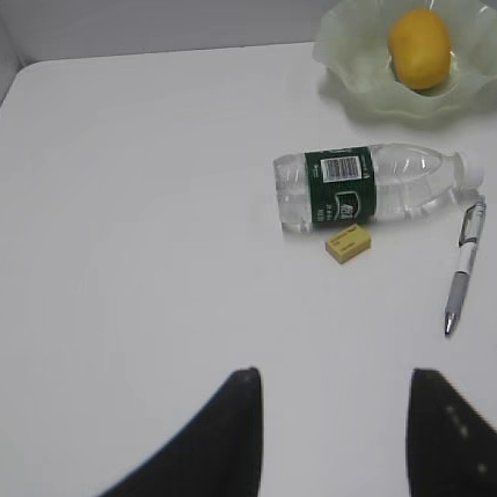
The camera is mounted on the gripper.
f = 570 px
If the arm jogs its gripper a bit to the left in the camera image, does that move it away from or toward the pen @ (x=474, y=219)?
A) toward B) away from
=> B
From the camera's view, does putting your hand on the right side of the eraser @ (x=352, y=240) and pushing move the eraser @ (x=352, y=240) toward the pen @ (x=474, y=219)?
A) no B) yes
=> A
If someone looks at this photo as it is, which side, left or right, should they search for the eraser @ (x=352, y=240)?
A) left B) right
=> B
